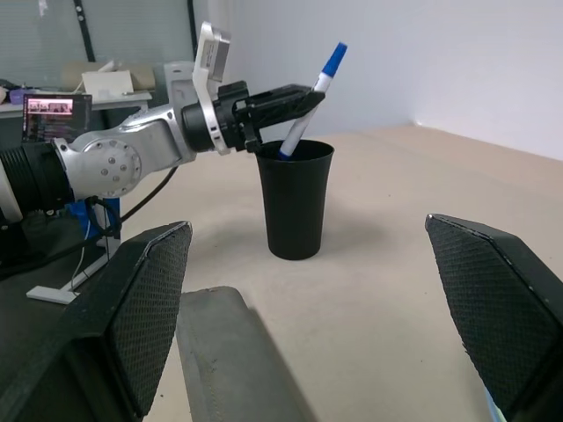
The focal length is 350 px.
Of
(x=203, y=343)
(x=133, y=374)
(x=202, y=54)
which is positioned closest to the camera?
(x=133, y=374)

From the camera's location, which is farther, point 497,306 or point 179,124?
point 179,124

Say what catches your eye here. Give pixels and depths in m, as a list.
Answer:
- blue-capped white marker (299, 130): 0.352 m

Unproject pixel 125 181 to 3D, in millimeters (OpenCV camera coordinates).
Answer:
(-144, -26, 319)

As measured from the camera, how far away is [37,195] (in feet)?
0.916

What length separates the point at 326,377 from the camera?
0.801 feet

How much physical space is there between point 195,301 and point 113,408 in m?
0.227

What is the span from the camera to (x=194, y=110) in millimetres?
329

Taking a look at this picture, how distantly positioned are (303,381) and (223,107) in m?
0.239

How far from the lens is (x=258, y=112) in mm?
324

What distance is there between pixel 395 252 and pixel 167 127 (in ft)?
0.890

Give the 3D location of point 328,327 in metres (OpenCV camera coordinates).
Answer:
(0.039, 0.098, 0.288)

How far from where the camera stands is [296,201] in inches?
13.63

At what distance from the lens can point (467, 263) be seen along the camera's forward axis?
81 millimetres

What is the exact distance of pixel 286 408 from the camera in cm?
20.1

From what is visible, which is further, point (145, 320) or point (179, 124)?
point (179, 124)

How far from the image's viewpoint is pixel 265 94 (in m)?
0.336

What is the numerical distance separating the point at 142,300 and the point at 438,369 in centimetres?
24.4
